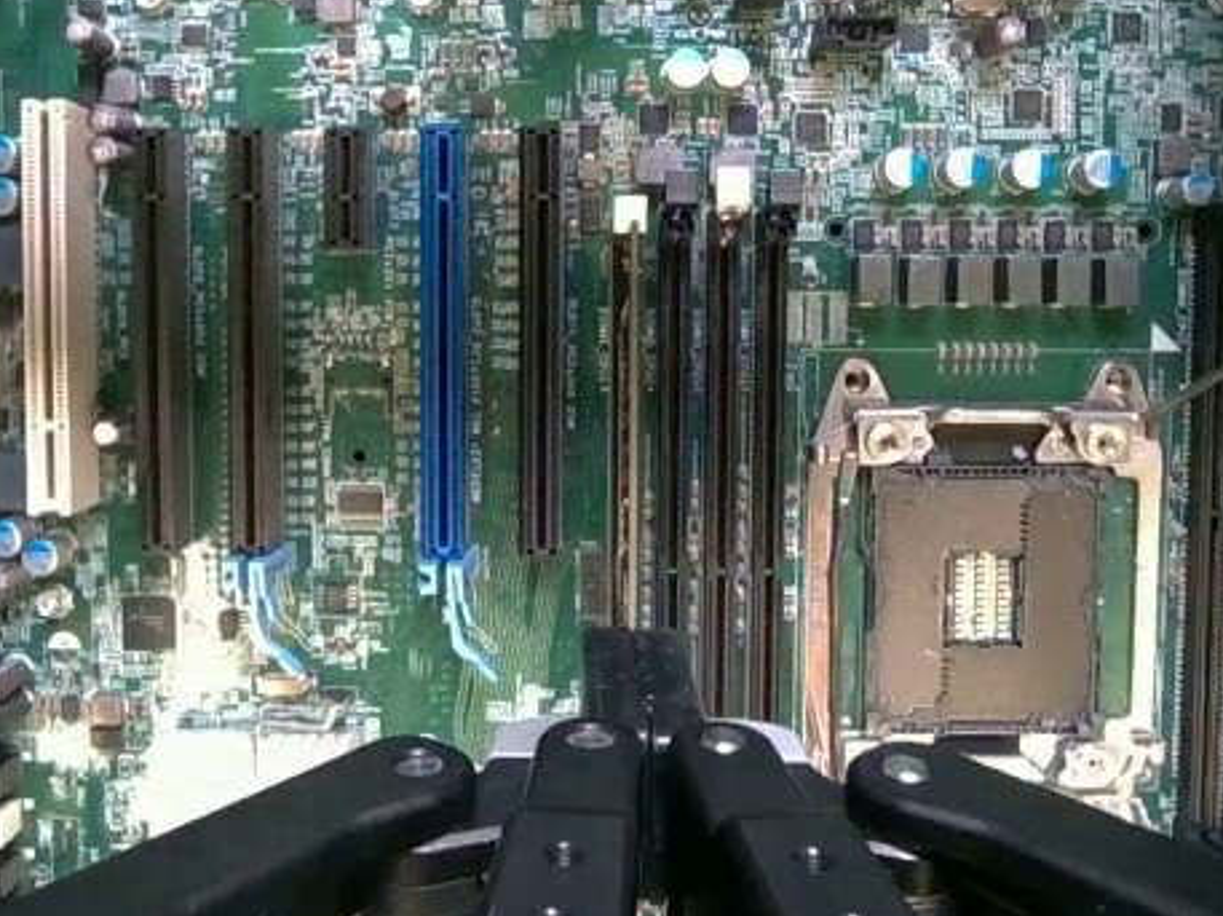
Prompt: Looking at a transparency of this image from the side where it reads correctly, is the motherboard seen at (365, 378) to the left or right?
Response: left

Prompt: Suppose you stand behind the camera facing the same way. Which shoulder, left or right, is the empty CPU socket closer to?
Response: right

